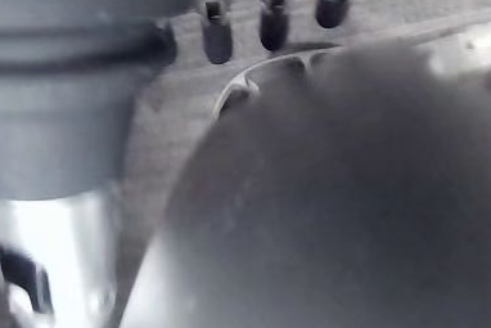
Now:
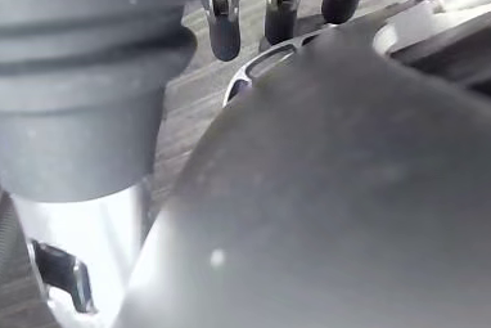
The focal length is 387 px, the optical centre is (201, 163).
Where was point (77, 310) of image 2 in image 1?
on the gripper
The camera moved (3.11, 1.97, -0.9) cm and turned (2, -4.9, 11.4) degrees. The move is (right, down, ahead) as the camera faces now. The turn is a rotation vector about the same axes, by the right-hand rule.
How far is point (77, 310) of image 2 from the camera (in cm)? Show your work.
In image 1: it moves with the camera, so can't triangulate
Depth by eye ≈ 5.7 cm
